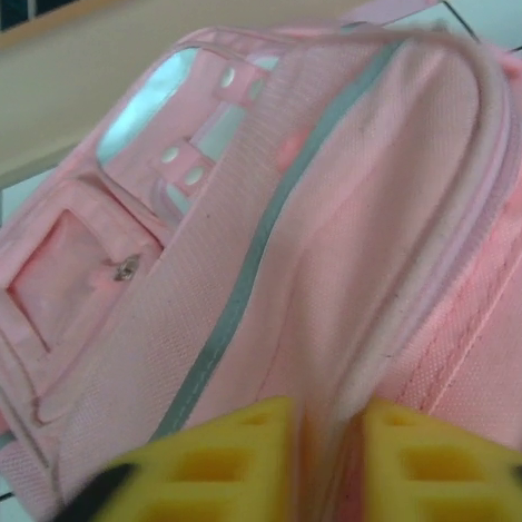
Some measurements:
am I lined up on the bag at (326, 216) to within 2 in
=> yes
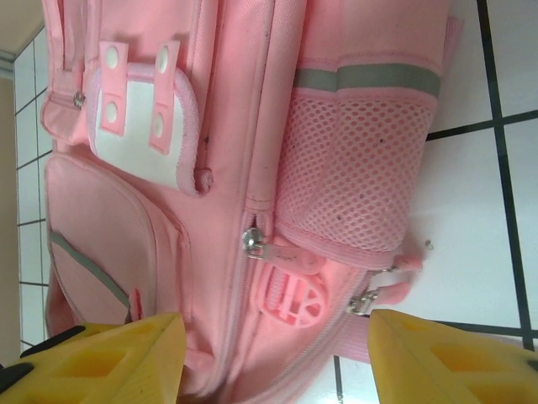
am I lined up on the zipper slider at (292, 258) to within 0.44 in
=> no
